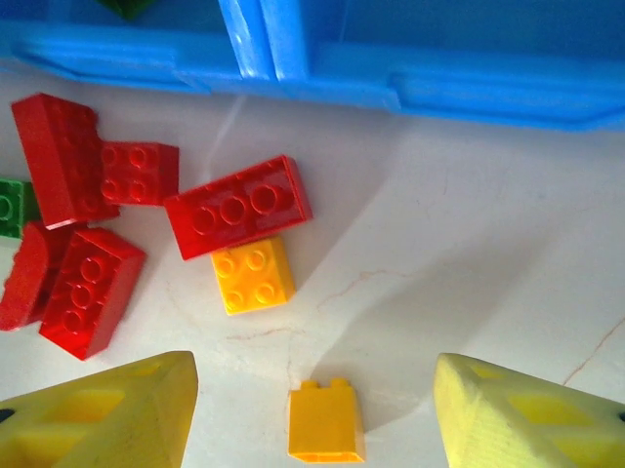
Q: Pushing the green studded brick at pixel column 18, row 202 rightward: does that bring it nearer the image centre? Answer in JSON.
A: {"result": "yes"}
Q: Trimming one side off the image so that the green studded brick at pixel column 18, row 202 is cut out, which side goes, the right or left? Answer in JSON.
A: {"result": "left"}
